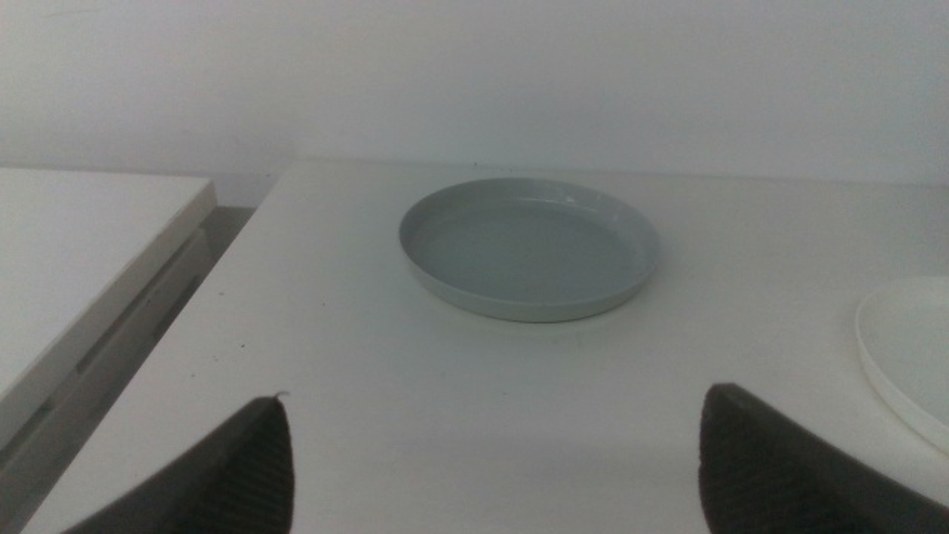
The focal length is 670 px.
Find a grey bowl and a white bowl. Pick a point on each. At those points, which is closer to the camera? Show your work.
Grey bowl: at (530, 246), depth ≈ 48.6 cm
White bowl: at (906, 353), depth ≈ 39.4 cm
Compare the depths: 39.4 < 48.6
Closer: white bowl
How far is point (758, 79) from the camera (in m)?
0.566
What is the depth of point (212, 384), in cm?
35.6
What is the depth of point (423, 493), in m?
0.300
